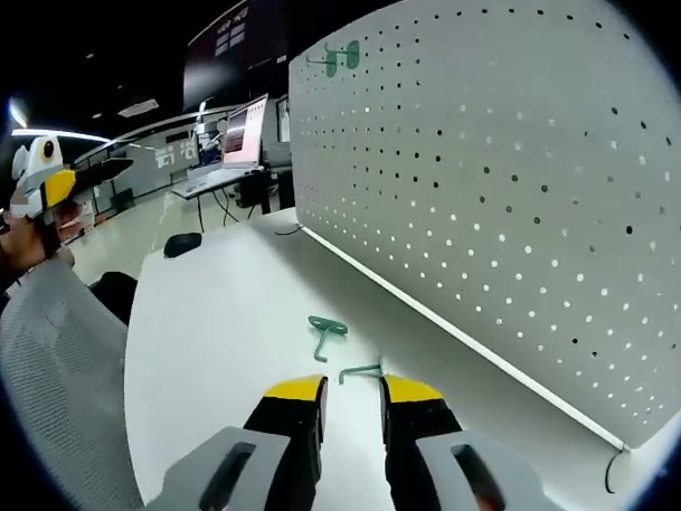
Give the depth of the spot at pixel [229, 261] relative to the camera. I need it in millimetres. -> 401 millimetres
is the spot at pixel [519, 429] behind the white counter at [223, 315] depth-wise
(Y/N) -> N
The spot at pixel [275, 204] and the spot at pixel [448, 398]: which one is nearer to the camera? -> the spot at pixel [448, 398]
